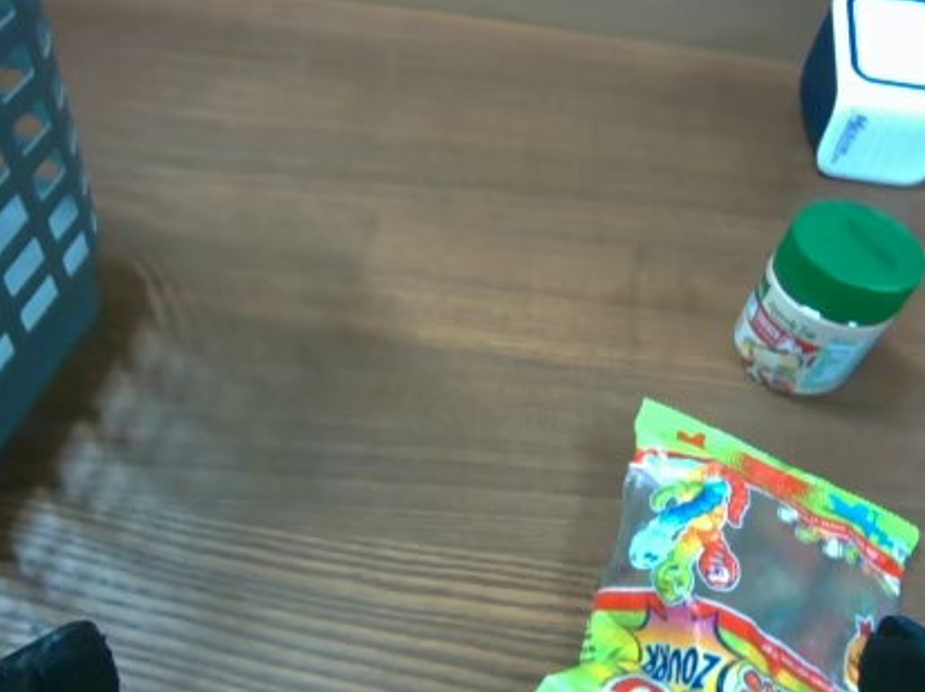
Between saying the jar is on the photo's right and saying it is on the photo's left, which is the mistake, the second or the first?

the second

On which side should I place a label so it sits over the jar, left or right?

right

